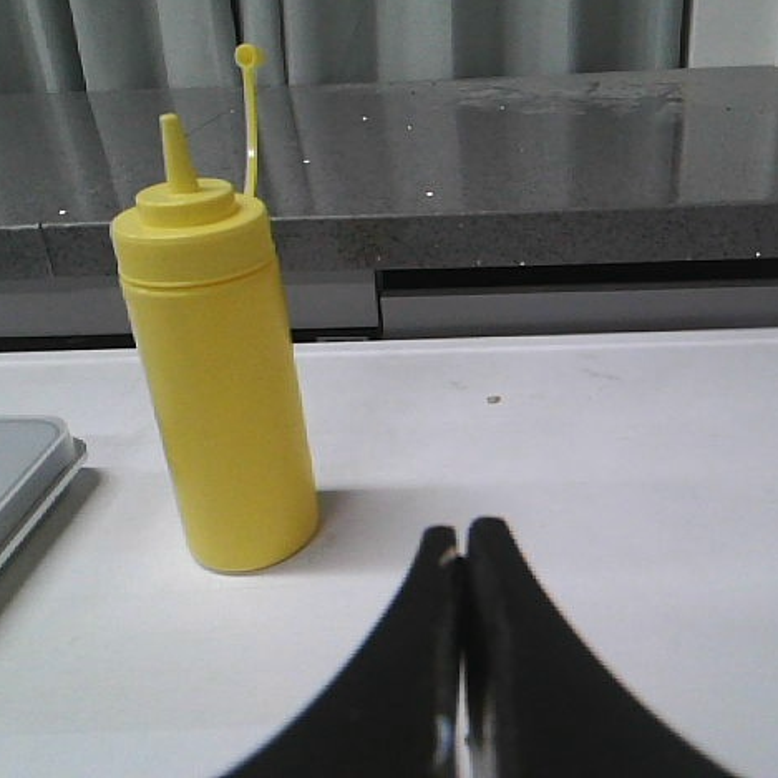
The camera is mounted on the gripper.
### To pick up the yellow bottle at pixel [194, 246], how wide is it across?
About 2.3 inches.

